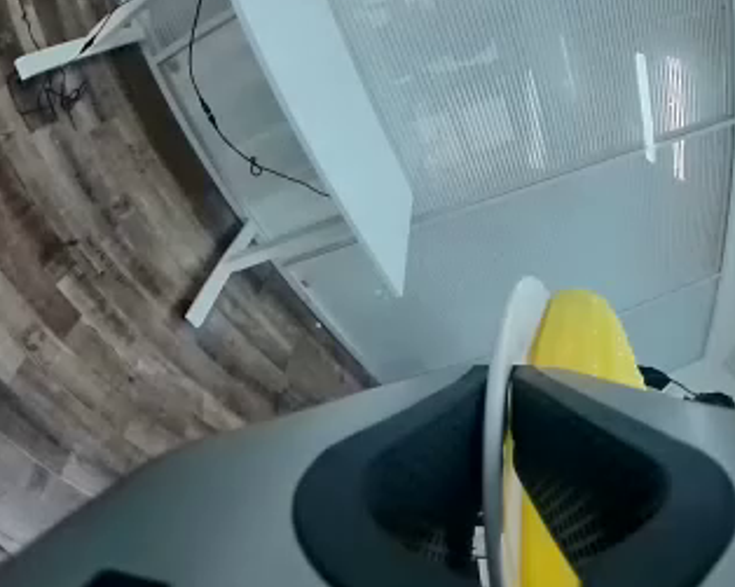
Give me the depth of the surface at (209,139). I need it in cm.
147.4 cm
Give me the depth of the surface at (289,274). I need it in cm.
191.1 cm
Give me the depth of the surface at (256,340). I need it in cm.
166.3 cm
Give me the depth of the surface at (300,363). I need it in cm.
189.3 cm
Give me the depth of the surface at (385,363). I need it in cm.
233.7 cm
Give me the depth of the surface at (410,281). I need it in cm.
181.8 cm
